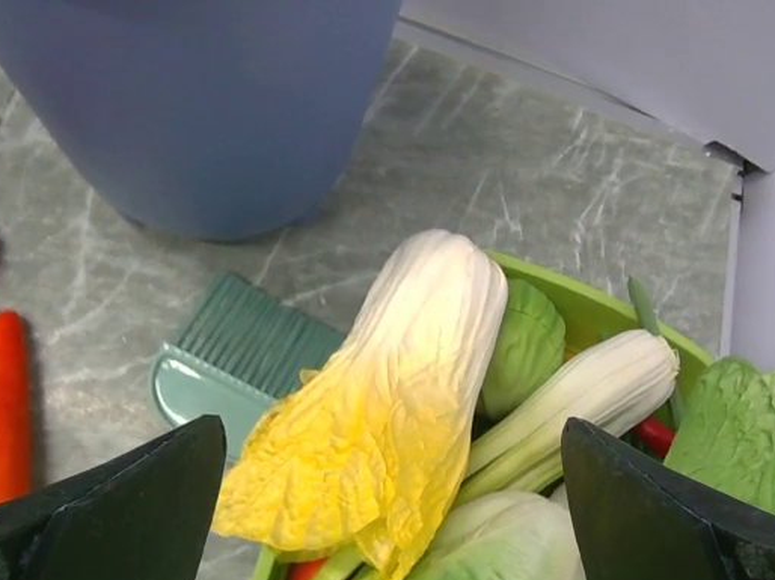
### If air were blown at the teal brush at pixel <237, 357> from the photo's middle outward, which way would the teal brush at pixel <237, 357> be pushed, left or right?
left

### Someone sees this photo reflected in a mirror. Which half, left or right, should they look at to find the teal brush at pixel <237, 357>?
right

